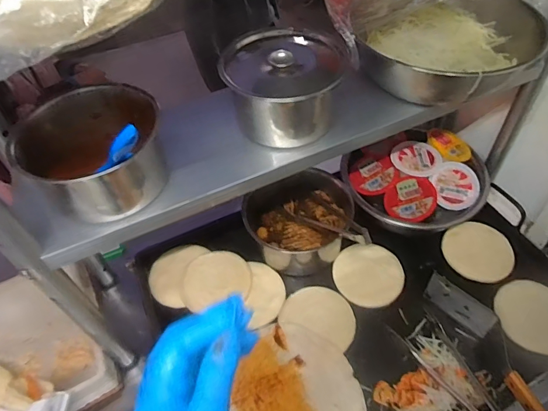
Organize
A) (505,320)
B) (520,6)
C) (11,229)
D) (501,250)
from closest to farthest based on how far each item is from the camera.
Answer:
(11,229), (520,6), (505,320), (501,250)

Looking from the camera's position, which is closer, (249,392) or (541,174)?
(249,392)

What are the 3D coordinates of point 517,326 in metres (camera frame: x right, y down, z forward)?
(0.402, 0.199, 0.673)

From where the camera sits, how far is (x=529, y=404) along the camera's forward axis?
21.75 inches

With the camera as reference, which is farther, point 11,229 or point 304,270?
point 304,270

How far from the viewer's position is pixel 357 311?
28.21 inches

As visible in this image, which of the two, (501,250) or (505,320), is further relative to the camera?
(501,250)

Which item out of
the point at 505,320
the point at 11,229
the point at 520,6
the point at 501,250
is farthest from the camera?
the point at 501,250

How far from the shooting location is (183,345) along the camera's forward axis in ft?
0.91

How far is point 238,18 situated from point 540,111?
46.21 inches

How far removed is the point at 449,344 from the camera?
0.64 m

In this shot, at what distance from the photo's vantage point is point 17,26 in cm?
25.4

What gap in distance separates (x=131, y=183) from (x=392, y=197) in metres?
0.47

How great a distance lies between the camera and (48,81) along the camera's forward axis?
138.3 cm

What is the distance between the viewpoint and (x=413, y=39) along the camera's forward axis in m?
0.62

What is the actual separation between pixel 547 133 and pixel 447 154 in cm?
16.8

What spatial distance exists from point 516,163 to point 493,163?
0.05 meters

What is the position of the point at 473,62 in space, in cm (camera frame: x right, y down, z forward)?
(29.2, -20.9, 58.7)

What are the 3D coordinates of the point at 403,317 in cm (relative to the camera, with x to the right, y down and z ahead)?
(22.0, 18.9, 70.0)

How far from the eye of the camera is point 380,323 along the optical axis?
2.295 feet

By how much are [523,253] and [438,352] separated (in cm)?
25.6

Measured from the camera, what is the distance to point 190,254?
805 millimetres

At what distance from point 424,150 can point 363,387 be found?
0.43 metres
